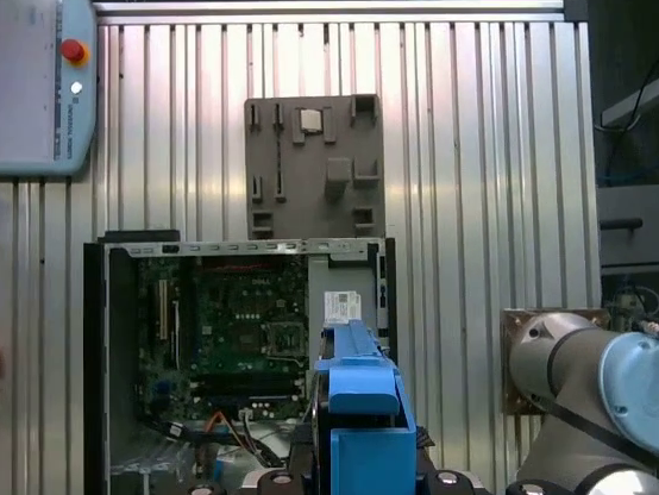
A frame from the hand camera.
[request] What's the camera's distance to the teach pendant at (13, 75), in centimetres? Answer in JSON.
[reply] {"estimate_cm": 69}
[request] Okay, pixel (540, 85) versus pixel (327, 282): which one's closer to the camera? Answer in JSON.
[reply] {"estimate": "pixel (327, 282)"}
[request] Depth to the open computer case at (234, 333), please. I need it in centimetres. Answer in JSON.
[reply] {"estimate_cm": 69}
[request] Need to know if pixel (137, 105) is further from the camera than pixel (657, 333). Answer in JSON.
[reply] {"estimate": true}
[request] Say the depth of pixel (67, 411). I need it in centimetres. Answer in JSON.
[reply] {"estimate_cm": 69}
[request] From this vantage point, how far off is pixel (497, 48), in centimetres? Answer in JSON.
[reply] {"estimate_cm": 76}
